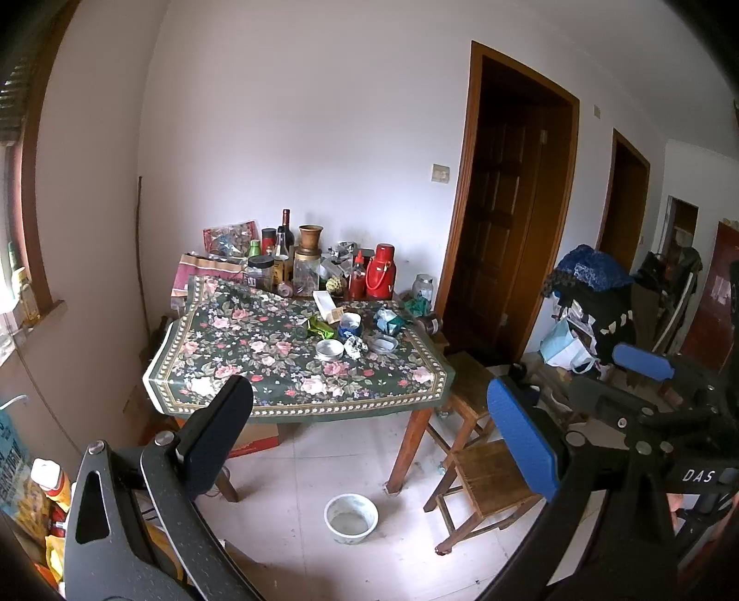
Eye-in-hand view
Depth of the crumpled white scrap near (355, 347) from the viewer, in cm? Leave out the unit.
68.7
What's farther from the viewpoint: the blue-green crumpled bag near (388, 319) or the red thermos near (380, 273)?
red thermos
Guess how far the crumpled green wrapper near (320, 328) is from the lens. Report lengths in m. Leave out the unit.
0.741
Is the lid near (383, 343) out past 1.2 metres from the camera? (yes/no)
no
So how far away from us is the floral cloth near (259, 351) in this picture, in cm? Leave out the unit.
67.0
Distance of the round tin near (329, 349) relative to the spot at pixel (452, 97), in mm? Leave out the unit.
1214
